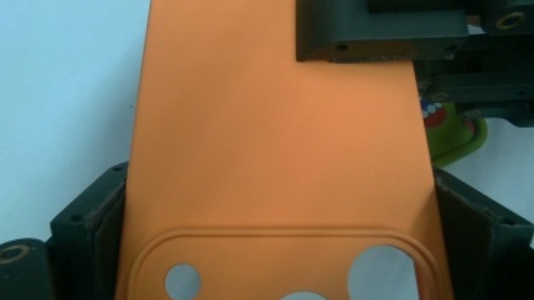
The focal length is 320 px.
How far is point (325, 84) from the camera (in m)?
0.077
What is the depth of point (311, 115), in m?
0.075
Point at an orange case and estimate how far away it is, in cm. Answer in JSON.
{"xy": [267, 190], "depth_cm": 7.0}
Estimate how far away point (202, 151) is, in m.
0.073
